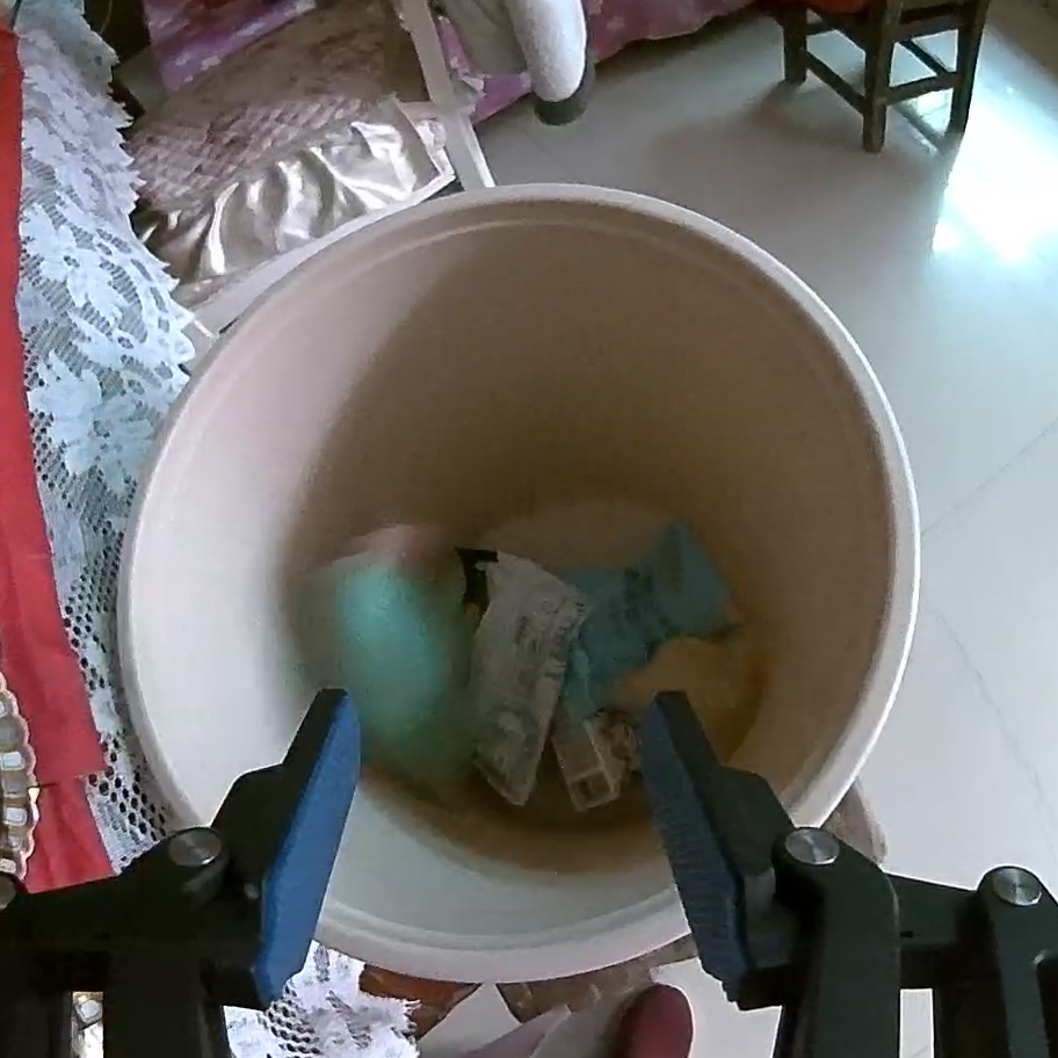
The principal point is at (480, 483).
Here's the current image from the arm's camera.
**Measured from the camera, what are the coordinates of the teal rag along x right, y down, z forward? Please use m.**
(0.089, 0.038, 0.393)

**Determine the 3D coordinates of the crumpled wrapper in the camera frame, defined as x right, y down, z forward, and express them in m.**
(0.020, 0.073, 0.375)

